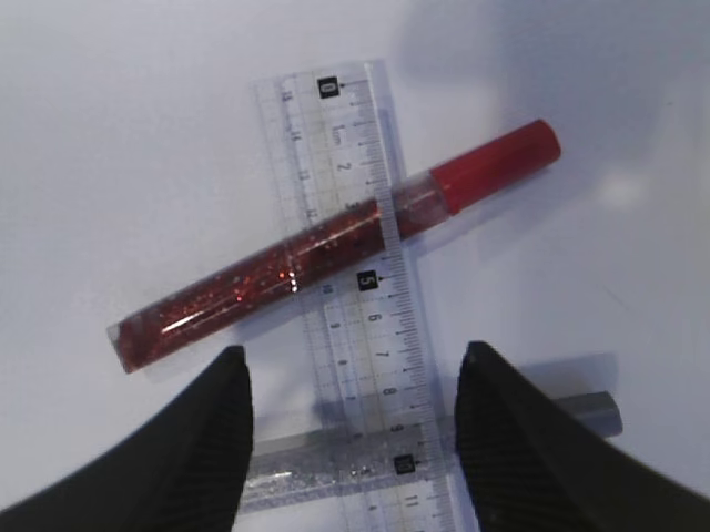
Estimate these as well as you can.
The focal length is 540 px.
How far into the scene is the point at x=521, y=53, counting from the camera? Tell me briefly.
Estimated at 15.6 cm.
What depth does the camera see the point at x=314, y=256 at? Tell me briefly.
Close to 14.9 cm.
What's the camera depth reading for the point at x=434, y=490? Tell me briefly.
16.2 cm.
how far is it the point at x=521, y=53 to the point at x=42, y=394
Tell me briefly.
17.2 cm or so.
Tell me the distance between the camera and the point at x=555, y=30. Tell me briefly.
I'd estimate 15.6 cm.
Taking depth into account, what's the distance between the point at x=314, y=256 and the point at x=555, y=30? Tell me briefly.
I get 9.4 cm.
In this picture, how far from the camera is the point at x=568, y=186? Tell me briefly.
15.8 cm or so.
What's the depth to the point at x=151, y=135? Tell me briefly.
The point at x=151, y=135 sits about 15.9 cm away.
